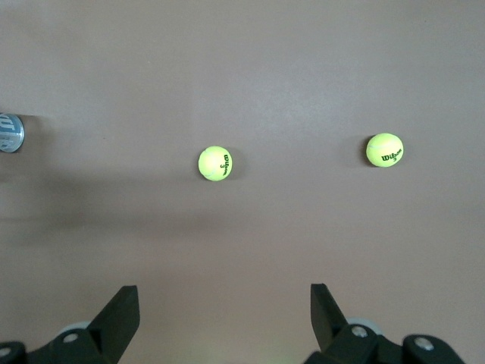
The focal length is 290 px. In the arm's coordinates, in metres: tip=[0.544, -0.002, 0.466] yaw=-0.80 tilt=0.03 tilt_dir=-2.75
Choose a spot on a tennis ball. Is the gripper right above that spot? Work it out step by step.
Tennis ball: at (214, 159)
Where the gripper would land: (239, 179)
Gap right in the image ≈ -0.046 m
Gap up in the image ≈ 0.047 m
Image right, in the arm's axes = (cos(yaw), sin(yaw)) = (cos(-0.80), sin(-0.80)) = (0.697, -0.717)
Image up, in the arm's axes = (-sin(yaw), cos(yaw)) = (0.717, 0.697)
Move = gap right × image right + gap up × image up = -0.046 × (0.697, -0.717) + 0.047 × (0.717, 0.697) = (0.002, 0.066) m
New position = tip + move = (0.544, -0.002) + (0.002, 0.066) = (0.546, 0.064) m
Length of the move = √(0.002² + 0.066²) = 0.066 m
Lined up (within 0.02 m)? 0.066 ≥ 0.02, so no
